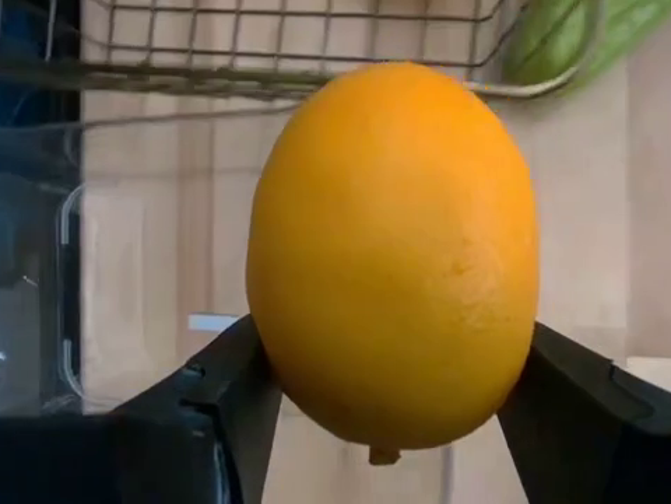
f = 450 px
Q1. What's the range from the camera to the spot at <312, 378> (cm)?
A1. Around 7.5 cm.

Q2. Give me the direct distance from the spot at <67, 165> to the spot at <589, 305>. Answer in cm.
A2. roughly 33.5 cm

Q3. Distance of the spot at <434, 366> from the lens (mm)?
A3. It's roughly 68 mm from the lens.

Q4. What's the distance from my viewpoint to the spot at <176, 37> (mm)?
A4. I'd estimate 291 mm.

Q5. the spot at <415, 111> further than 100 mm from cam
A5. no

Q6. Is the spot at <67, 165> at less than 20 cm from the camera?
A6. no

